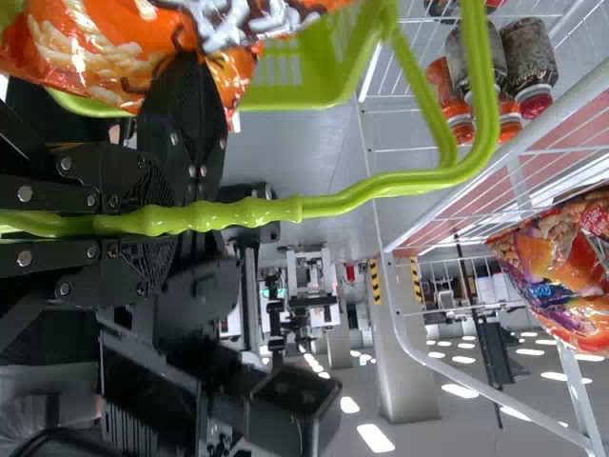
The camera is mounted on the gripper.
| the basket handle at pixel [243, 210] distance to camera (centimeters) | 15.2 |
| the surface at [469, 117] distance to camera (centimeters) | 53.3 |
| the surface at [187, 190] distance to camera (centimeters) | 21.2 |
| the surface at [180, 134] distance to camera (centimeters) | 20.4 |
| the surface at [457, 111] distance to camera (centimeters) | 53.6 |
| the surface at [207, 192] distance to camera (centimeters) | 22.9 |
